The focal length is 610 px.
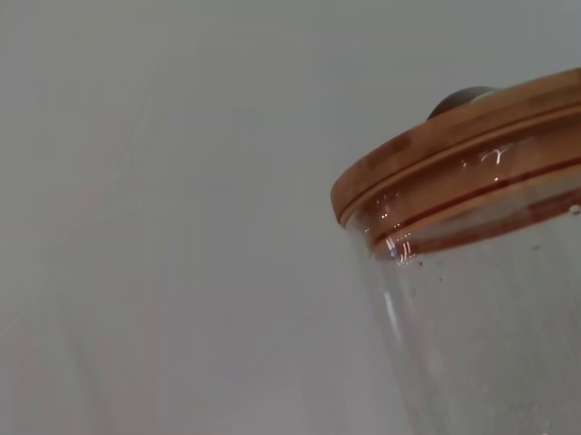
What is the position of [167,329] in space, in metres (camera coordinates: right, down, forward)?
(-0.107, 0.097, 0.535)

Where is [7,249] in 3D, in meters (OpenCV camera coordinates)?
(-0.256, 0.030, 0.569)

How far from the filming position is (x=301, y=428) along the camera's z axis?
0.487 metres

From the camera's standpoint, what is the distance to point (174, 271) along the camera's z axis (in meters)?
0.528

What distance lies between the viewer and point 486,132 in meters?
0.217

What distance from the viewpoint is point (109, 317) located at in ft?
1.791

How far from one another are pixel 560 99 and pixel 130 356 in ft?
1.436

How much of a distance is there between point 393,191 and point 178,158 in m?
0.297

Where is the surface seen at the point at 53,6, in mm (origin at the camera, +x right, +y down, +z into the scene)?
(-208, -185, 551)

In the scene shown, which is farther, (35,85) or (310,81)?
(35,85)

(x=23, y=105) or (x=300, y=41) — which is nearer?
(x=300, y=41)

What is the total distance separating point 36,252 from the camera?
1.847 ft

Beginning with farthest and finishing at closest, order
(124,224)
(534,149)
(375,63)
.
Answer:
(124,224) → (375,63) → (534,149)

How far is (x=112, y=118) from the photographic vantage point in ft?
1.749

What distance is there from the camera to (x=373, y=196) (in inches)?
9.88

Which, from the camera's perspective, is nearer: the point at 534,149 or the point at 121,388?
the point at 534,149

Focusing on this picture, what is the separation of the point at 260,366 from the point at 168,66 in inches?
9.98

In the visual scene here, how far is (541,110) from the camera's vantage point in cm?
21.4

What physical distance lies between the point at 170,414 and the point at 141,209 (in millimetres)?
180

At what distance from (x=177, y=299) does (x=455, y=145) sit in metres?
0.359

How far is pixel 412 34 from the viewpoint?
0.379 meters

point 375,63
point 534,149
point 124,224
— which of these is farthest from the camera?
point 124,224

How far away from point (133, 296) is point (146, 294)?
13 mm
